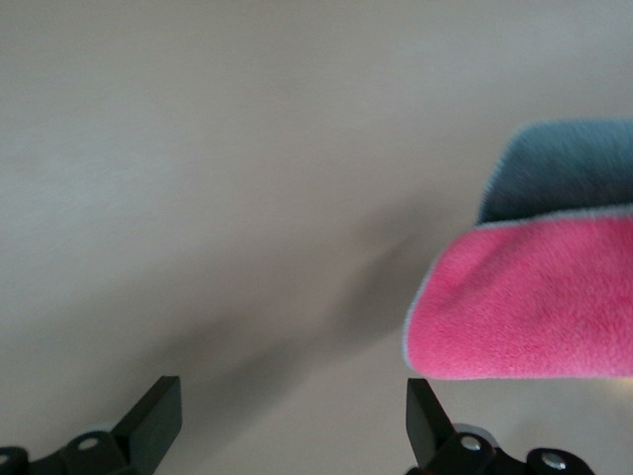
forward distance from the jaw tips along the gripper's axis to the towel at <534, 297>: 5.3 centimeters
the towel at <534, 297> lateral offset from jaws: 13.1 centimeters right
Own-frame vertical fingertip shift toward the towel at <534, 297>: up
